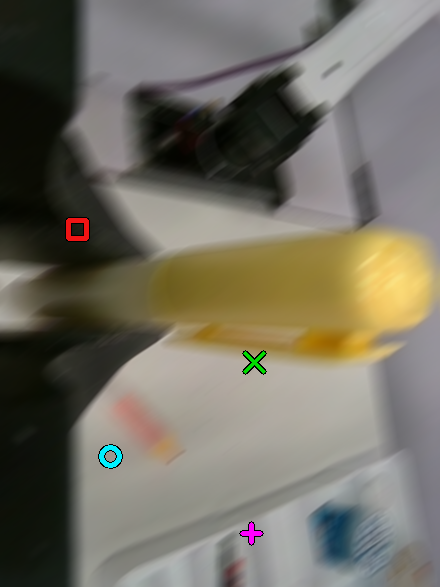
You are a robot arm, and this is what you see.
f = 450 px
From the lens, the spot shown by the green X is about 54 centimetres away.
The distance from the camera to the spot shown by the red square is 8 centimetres.
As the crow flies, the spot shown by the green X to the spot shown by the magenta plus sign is 19 centimetres.
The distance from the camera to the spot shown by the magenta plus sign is 46 centimetres.
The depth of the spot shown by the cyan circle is 40 centimetres.
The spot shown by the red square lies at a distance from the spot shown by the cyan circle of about 37 centimetres.
